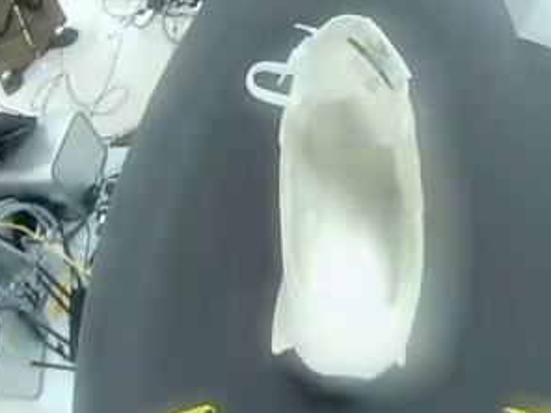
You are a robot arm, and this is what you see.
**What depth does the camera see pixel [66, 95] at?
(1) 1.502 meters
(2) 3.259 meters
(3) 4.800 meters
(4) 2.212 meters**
1

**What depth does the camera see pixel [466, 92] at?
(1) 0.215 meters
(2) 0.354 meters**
2

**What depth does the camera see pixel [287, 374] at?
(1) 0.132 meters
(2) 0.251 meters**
2

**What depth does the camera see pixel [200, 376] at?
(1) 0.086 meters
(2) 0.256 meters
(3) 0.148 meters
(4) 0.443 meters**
2

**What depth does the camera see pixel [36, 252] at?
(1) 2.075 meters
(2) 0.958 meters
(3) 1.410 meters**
2

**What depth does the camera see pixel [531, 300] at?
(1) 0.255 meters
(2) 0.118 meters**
1

